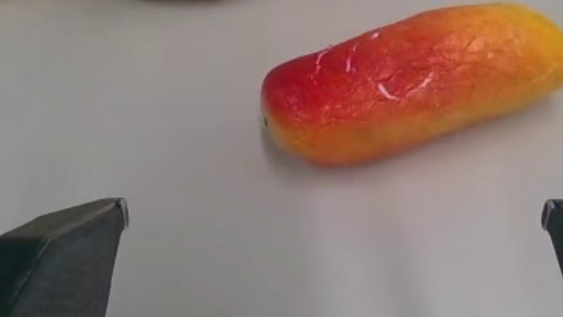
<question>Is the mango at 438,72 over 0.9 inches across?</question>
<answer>Yes.</answer>
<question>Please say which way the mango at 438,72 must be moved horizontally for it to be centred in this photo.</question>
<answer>left</answer>
